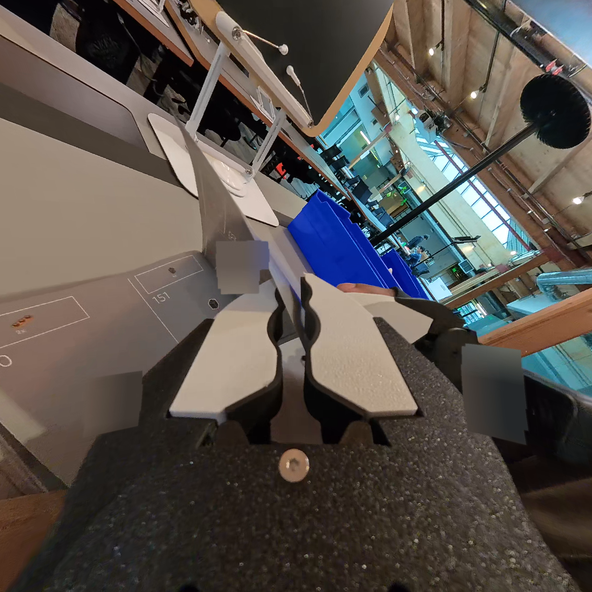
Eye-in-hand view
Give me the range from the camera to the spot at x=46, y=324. The camera is separated from the spot at x=46, y=324 by 140 mm.
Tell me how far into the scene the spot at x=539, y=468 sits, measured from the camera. The picture puts the spot at x=539, y=468 at a depth of 258 mm.
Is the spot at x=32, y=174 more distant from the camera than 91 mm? yes
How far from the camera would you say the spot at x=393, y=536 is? The depth of the spot at x=393, y=536 is 41 mm.
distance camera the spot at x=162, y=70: Relative to the camera, the spot at x=162, y=70 sits at a depth of 1513 mm.
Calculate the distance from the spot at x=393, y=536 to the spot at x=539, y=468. Straight-line distance, the spot at x=393, y=536 to the spot at x=539, y=468: 351 mm.
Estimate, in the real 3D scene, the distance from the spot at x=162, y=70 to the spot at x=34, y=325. Straight-line distance, the spot at x=162, y=70 to the spot at x=34, y=325: 2067 mm.
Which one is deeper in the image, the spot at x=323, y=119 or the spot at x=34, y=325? Looking at the spot at x=34, y=325 and the spot at x=323, y=119, the one further back is the spot at x=323, y=119.
